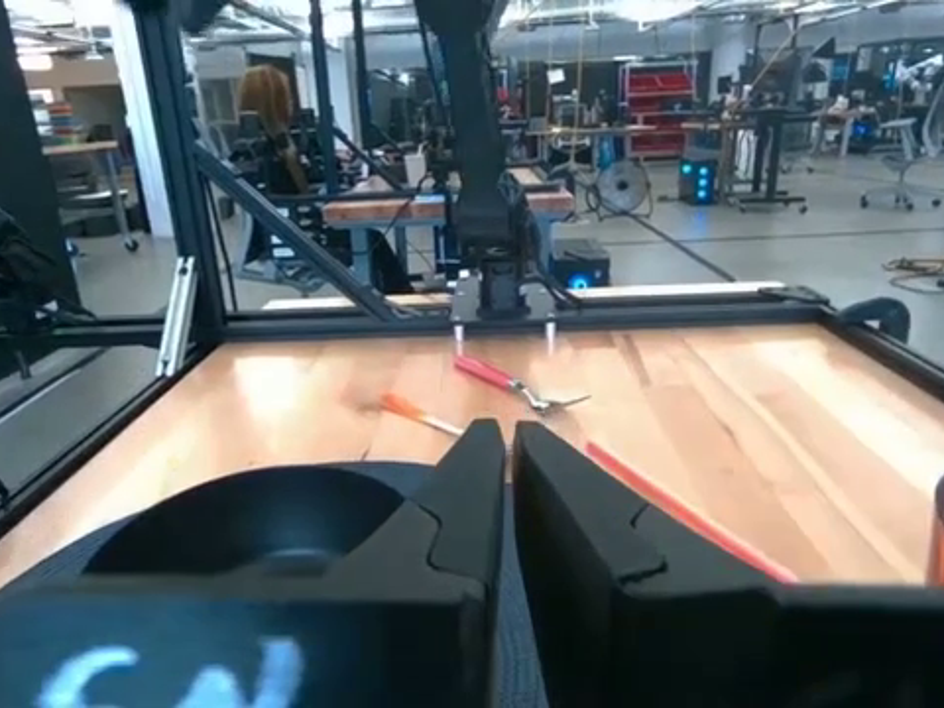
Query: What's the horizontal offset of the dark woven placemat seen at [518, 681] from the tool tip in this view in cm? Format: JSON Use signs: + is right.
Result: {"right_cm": 2.3}
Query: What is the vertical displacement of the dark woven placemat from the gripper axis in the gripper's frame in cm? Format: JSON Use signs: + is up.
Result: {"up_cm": -19.7}
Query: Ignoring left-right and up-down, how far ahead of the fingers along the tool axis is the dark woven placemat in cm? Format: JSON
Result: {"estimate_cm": 13.0}
